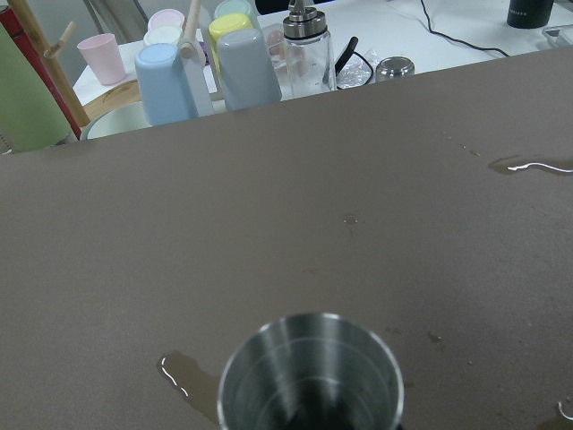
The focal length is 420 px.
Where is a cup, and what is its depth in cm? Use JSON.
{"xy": [313, 371], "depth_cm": 20.5}
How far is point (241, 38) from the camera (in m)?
0.480
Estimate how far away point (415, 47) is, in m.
0.777
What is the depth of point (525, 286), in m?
0.253
